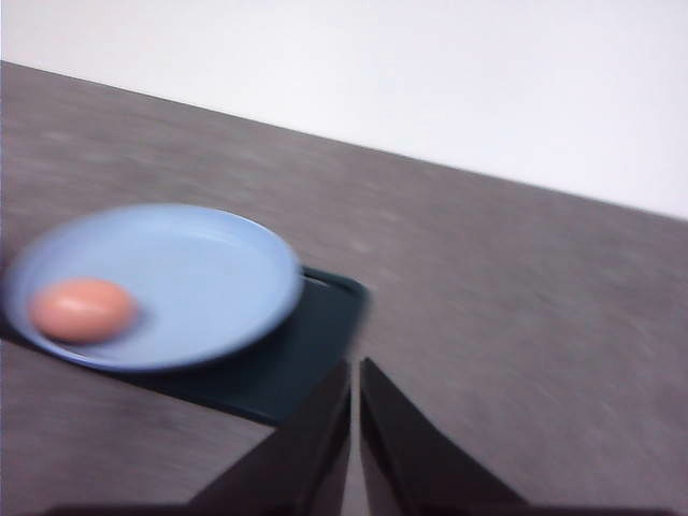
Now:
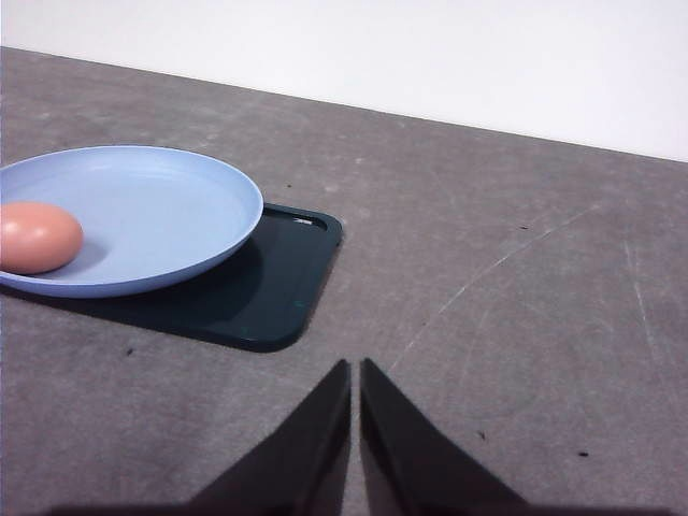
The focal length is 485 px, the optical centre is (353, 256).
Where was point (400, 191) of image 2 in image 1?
[425, 252]
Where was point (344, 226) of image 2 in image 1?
[372, 292]
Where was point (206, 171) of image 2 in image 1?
[248, 234]
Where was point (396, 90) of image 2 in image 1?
[427, 138]
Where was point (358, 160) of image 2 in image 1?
[388, 215]
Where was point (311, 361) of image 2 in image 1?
hidden
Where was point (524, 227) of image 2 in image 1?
[542, 297]
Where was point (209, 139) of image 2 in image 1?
[248, 188]
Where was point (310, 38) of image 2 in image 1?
[348, 85]
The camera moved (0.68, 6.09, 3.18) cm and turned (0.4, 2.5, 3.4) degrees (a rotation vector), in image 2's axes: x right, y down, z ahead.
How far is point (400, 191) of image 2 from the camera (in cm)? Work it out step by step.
In image 1: (425, 252)
Lens distortion: small
Corrected for the turn = (425, 252) rotated by (-0.4, -2.5, -3.4) degrees = (403, 252)
Disparity in y = 252 - 191 = 61 px
Pixels from centre = 252 - 256 = -4 px
Depth = (focal length × move down - pixels from centre × move ahead) / disparity = (485 × 6.09 - (-4) × 3.18) / 61 = (2953.65 - (-12.72)) / 61 = 2966.37 / 61 = 48.6 cm
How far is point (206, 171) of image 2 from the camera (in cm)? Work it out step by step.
In image 1: (248, 234)
Lens distortion: small
Corrected for the turn = (248, 234) rotated by (-0.4, -2.5, -3.4) degrees = (225, 244)
Disparity in y = 244 - 171 = 73 px
Pixels from centre = 244 - 256 = -12 px
Depth = (focal length × move down - pixels from centre × move ahead) / disparity = (485 × 6.09 - (-12) × 3.18) / 73 = (2953.65 - (-38.16)) / 73 = 2991.81 / 73 = 41.0 cm
